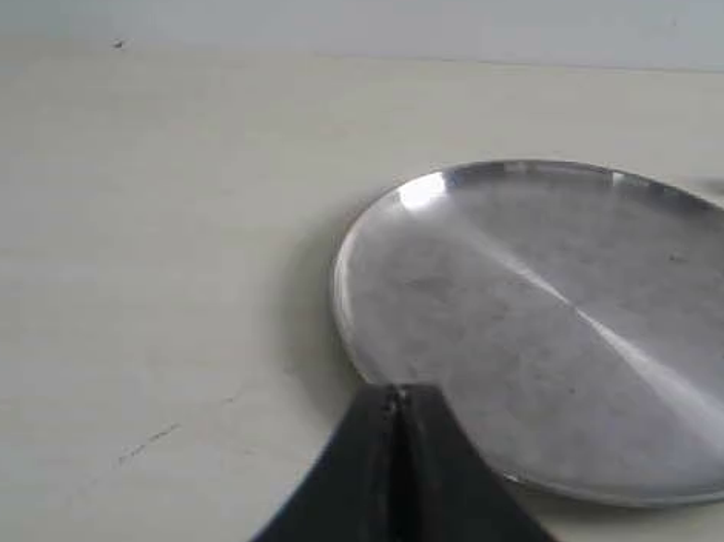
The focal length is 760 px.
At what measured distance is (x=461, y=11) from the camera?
64.4cm

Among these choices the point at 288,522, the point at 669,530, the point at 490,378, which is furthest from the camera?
the point at 490,378

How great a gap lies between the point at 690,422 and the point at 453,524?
0.987 ft

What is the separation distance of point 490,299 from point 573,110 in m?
0.26

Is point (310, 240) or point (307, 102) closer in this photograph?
point (310, 240)

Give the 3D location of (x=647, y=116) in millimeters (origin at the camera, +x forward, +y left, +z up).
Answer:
(598, -229, 124)

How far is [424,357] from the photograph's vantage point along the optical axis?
0.37 metres

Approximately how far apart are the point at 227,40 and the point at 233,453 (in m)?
0.45

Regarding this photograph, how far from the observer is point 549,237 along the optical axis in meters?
0.45

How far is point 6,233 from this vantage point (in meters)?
0.45

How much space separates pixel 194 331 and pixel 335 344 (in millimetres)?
71

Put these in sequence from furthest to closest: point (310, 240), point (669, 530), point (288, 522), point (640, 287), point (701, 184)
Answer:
1. point (701, 184)
2. point (310, 240)
3. point (640, 287)
4. point (669, 530)
5. point (288, 522)

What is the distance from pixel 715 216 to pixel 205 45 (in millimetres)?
448

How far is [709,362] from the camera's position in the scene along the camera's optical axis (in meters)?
0.37

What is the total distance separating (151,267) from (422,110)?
0.876 feet

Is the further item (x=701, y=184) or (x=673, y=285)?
(x=701, y=184)

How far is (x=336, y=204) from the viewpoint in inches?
19.04

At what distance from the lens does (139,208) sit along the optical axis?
473mm

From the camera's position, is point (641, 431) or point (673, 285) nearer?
point (641, 431)

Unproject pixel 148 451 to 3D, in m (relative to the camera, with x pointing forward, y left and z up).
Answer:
(0.329, 0.090, -0.076)

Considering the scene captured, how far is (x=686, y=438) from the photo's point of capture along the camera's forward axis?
1.101 feet

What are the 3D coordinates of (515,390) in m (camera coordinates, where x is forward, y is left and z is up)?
(0.355, -0.072, -0.056)

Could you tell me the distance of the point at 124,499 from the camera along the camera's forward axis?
0.31 meters
